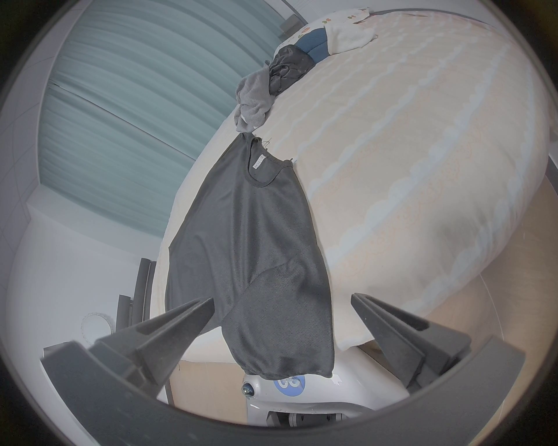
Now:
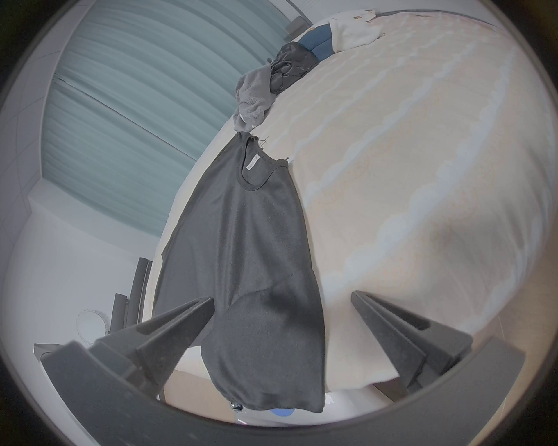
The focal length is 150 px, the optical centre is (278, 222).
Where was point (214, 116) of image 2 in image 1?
[211, 115]
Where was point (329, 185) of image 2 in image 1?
[328, 181]
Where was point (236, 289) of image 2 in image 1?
[253, 269]
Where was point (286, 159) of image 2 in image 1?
[290, 160]
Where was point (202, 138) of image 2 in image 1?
[200, 137]
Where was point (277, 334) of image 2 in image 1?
[292, 299]
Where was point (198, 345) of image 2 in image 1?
[214, 328]
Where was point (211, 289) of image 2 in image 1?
[229, 273]
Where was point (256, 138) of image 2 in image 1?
[260, 139]
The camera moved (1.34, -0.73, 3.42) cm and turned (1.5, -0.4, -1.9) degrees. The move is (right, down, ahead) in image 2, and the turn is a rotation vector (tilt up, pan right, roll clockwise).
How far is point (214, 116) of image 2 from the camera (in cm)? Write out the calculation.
Same point in image 1: (211, 115)
Lens distortion: too large to triangulate
Estimated depth ≈ 125.0 cm
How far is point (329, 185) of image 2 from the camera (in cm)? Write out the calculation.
Same point in image 1: (328, 181)
Lens distortion: small
Without the rotation = (328, 181) rotated by (-1.5, 0.4, 1.9) degrees = (330, 187)
Disparity in y = 187 − 185 = 2 px, too small to triangulate
Estimated depth ≈ 12.8 cm
